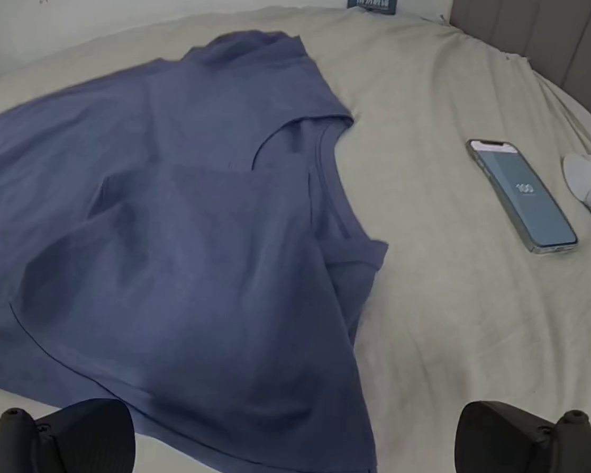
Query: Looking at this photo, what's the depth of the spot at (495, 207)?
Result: Approximately 18.2 cm
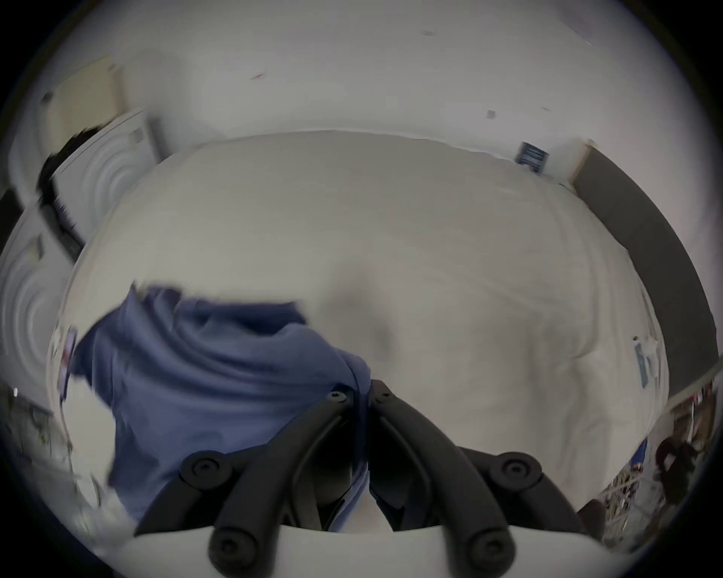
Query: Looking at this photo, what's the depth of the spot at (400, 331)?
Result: Approximately 23.3 cm
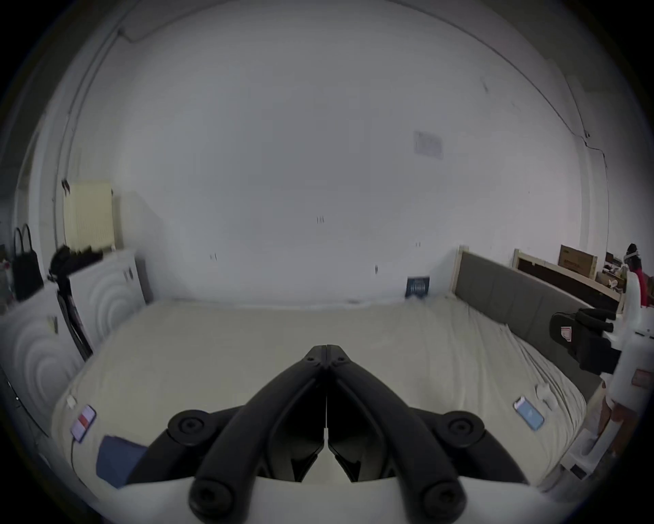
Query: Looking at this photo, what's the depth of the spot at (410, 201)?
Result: Approximately 103.6 cm
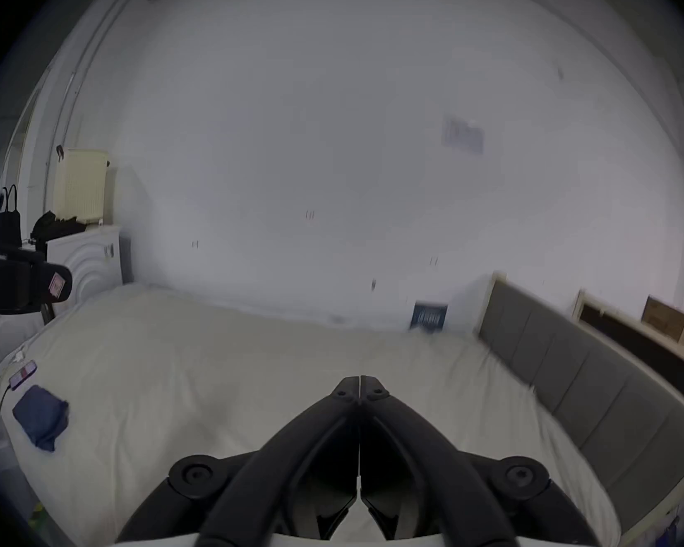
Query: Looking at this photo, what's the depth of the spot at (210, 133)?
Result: Approximately 61.4 cm
